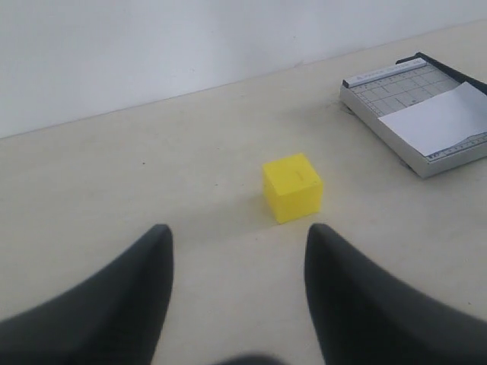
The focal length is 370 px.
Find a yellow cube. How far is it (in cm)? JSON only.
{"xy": [293, 185], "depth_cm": 46.8}
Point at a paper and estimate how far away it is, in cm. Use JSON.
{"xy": [437, 123], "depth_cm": 56.5}
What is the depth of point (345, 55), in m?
0.792
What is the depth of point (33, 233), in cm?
51.7
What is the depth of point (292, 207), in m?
0.480
